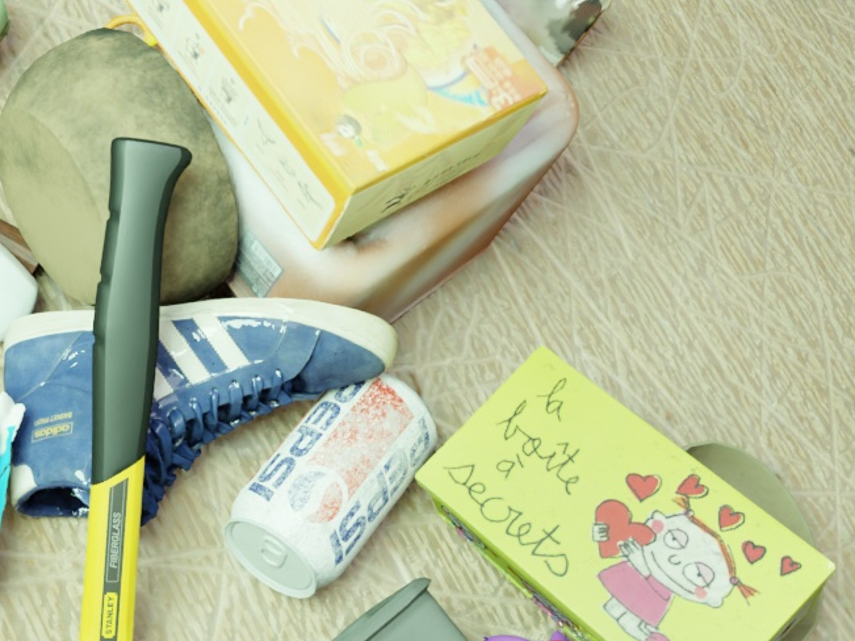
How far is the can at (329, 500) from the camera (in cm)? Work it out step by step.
Endpoints: (413, 389), (254, 575)
Real size ≈ 15.0 cm
Apparent size = sqrt((413 - 254)^2 + (575 - 389)^2) = 245 px
Focal length ≈ 1210 px
Distance = focal length * real size / apparent size = 1210 * 15.0 / 245 = 74.1 cm
